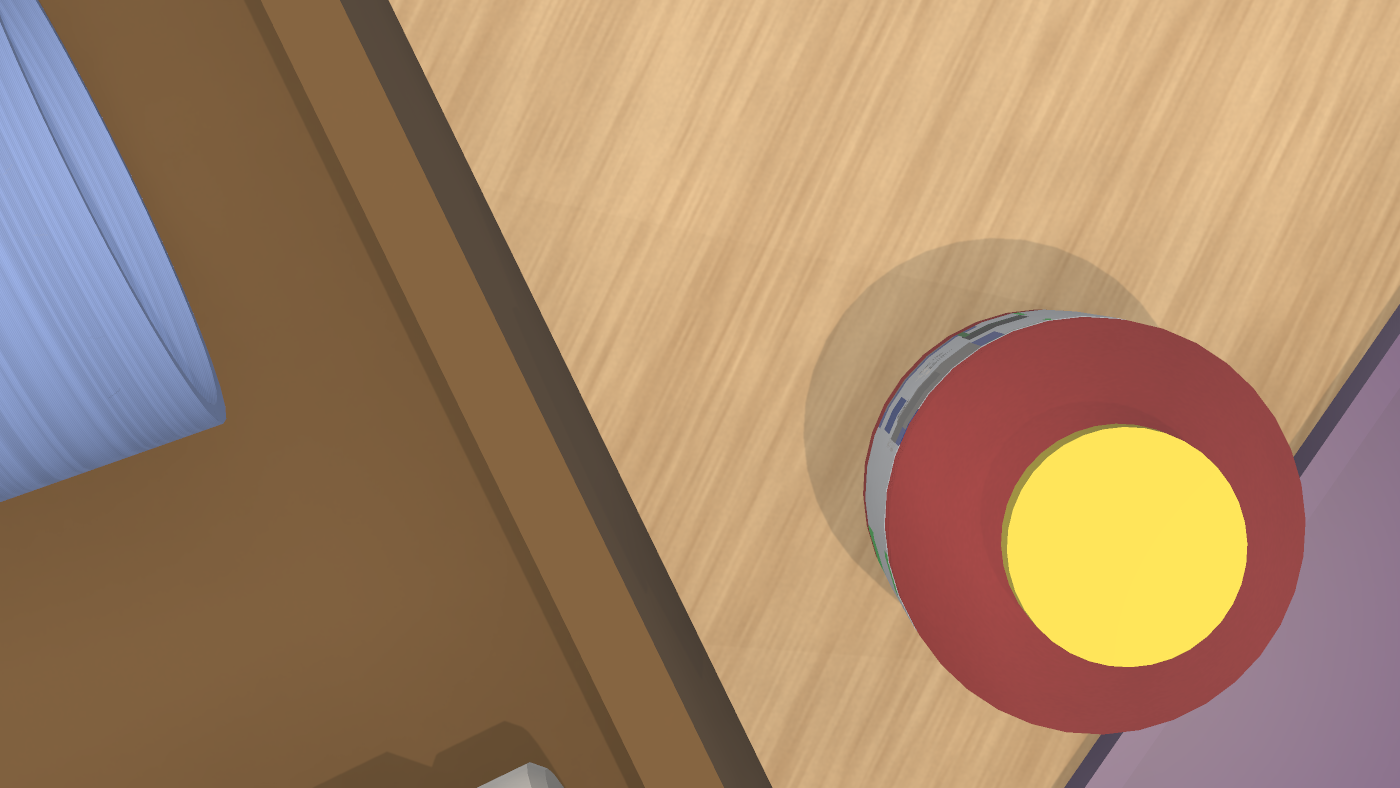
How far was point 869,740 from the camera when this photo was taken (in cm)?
83.3

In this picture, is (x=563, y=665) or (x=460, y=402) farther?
(x=563, y=665)

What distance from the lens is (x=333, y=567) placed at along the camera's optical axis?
2.722 ft

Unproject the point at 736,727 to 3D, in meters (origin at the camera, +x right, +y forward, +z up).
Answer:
(0.005, 0.805, -0.050)

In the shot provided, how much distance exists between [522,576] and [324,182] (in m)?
0.07

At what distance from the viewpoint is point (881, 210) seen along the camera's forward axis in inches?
32.73

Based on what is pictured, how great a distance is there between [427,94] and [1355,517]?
0.521ft

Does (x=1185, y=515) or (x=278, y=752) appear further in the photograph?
(x=278, y=752)

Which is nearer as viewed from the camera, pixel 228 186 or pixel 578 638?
pixel 578 638

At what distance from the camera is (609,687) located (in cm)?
66.3

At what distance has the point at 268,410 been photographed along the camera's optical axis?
0.83 meters

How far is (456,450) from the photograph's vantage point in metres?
0.83

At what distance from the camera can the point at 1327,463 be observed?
0.81 metres

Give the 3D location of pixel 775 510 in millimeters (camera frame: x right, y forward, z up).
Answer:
(12, 832, -18)

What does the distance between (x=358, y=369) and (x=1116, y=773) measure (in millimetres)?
133

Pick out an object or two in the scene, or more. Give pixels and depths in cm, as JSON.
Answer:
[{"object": "bottle", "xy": [1084, 517], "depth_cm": 66.7}]

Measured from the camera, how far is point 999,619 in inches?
27.40

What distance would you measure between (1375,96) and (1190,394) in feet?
0.47
